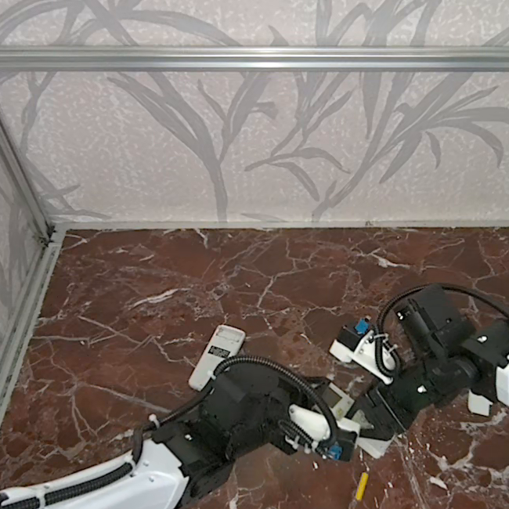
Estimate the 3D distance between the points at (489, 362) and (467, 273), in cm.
61.0
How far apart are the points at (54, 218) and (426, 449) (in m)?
0.914
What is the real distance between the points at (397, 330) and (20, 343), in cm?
71.0
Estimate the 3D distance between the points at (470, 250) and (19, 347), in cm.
91.5
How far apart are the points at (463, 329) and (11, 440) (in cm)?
74.3
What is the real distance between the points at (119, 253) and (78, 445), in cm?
42.4
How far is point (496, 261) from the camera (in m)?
1.195
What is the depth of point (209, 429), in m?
0.655
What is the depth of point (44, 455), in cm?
92.4
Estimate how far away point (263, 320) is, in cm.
109.5
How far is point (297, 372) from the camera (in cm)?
102.2
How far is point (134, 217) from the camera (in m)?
1.276
